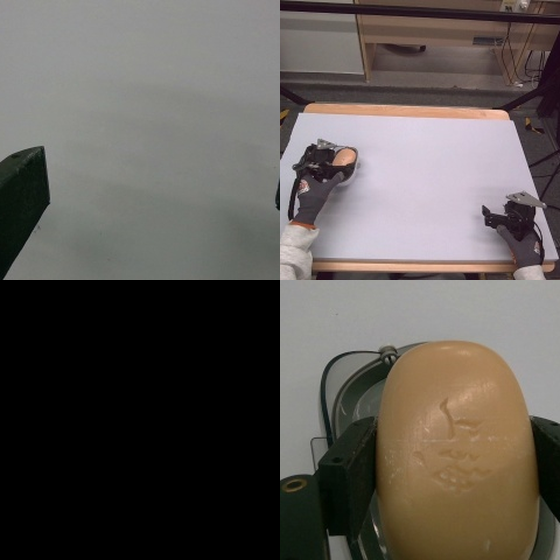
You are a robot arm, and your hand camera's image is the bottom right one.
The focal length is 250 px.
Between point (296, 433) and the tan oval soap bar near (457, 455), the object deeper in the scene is point (296, 433).
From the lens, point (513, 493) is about 75 millimetres away.
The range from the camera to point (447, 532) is 71 millimetres.
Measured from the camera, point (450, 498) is 73 millimetres away.
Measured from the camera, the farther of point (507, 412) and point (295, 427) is point (295, 427).
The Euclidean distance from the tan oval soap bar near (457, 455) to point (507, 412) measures 23 millimetres.
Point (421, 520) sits 73 millimetres from the camera.
